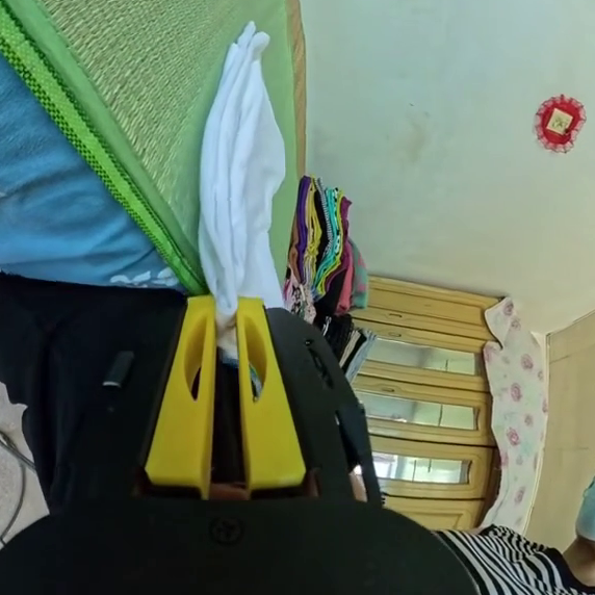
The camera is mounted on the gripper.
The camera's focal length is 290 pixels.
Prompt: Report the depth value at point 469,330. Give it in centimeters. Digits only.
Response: 251.9

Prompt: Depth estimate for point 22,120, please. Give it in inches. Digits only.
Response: 3.7

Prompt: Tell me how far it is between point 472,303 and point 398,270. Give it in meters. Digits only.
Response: 0.816

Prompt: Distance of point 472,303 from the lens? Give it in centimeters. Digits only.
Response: 261.9

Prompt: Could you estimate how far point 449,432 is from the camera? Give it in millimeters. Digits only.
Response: 2234

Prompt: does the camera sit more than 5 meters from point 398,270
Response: nope

